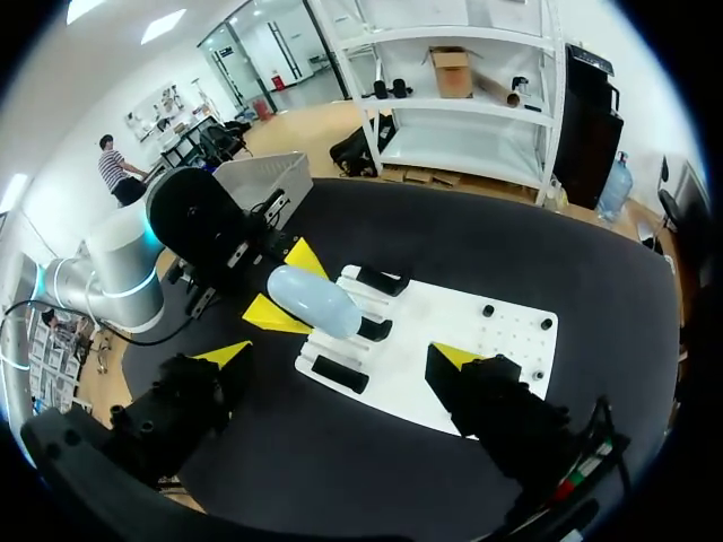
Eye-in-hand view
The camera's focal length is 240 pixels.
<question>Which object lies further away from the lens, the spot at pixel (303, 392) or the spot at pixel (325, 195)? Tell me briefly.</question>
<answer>I think the spot at pixel (325, 195).</answer>
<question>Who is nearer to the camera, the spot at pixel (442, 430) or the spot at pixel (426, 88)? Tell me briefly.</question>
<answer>That would be the spot at pixel (442, 430).</answer>
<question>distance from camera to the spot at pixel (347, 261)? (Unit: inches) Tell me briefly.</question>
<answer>Maybe 13.6 in.</answer>
